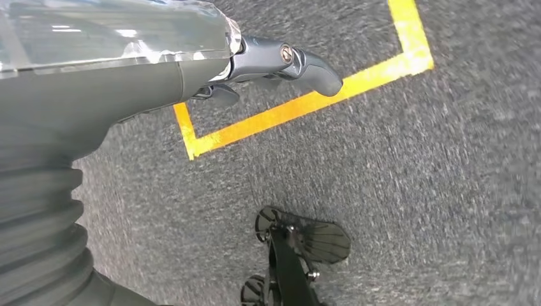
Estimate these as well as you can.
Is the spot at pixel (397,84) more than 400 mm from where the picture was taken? no
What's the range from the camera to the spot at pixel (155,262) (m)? 0.493 m
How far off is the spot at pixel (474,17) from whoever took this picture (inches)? 9.9 in
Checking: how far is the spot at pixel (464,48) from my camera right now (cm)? 25.8 cm
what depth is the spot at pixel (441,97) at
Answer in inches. 10.7 in
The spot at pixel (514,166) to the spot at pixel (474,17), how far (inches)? 5.7 in
